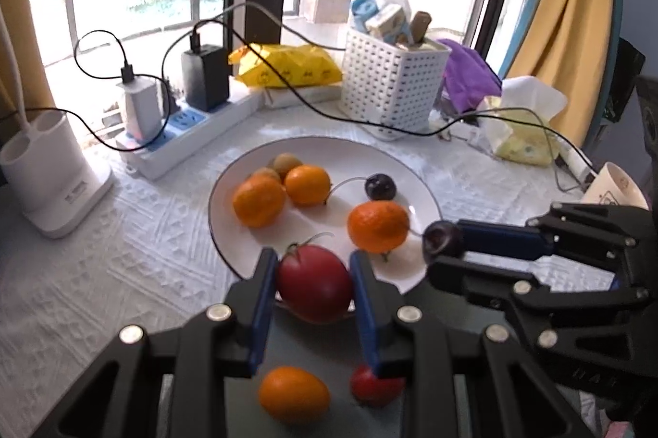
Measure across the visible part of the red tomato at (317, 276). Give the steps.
Actual span ~ 2.8 cm
Edges: (298, 316), (331, 250)
Span in the image = sqrt((331 - 298)**2 + (316 - 250)**2) = 74 px
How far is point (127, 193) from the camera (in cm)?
23.9
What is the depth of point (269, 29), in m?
0.381
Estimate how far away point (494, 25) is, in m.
0.758
